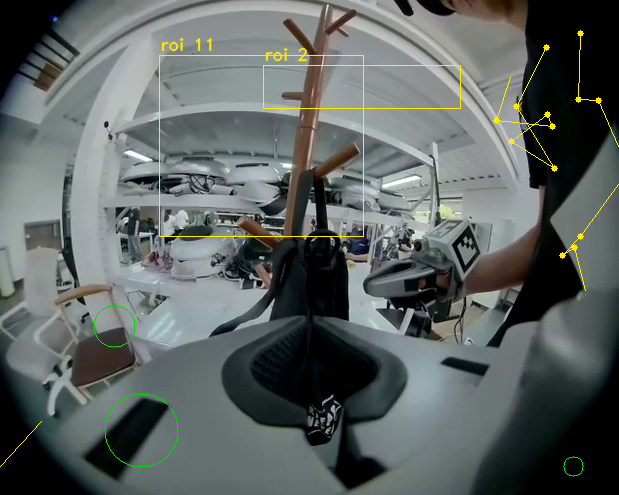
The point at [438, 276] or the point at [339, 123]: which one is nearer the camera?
The point at [438, 276] is closer to the camera.
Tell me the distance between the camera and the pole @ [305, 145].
Looks like 7.7 inches.
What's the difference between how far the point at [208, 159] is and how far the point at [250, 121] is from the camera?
3.4 inches farther.
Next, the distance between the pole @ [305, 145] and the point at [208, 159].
approx 31.5 inches
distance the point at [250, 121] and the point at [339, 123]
Straight line: 17.1 inches.
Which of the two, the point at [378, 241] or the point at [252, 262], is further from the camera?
The farther one is the point at [378, 241].
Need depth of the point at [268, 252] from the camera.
Around 30.3 inches.
